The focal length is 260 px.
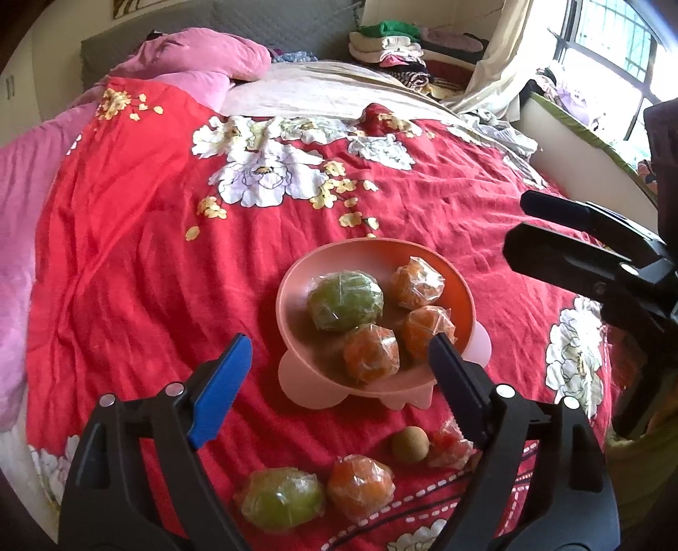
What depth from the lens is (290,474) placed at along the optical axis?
11.2 centimetres

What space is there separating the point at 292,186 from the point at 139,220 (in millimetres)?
190

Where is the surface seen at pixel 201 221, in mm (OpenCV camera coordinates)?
(-138, -50, 232)

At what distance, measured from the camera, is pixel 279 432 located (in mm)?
141

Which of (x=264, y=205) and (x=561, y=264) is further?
(x=264, y=205)

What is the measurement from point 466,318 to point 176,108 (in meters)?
0.468

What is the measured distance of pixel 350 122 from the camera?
47.4 cm

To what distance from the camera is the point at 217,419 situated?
0.073 metres

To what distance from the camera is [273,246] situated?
9.03 inches

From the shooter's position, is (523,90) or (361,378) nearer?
(361,378)

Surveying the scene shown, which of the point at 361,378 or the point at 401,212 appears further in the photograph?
the point at 401,212

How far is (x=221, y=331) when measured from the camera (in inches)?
6.72

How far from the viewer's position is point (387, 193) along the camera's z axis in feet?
0.945

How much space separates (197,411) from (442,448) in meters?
0.150

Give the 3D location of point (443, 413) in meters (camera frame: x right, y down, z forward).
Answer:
(0.076, 0.104, 0.159)

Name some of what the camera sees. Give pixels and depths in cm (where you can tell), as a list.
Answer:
- wrapped red fruit (451, 443): 13.2 cm
- pink bowl (293, 293): 19.4 cm
- wrapped green fruit (345, 301): 17.4 cm
- small brown fruit (409, 443): 13.7 cm
- window (615, 47)

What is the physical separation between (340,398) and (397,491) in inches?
3.21

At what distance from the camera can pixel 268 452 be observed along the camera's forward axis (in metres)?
0.131
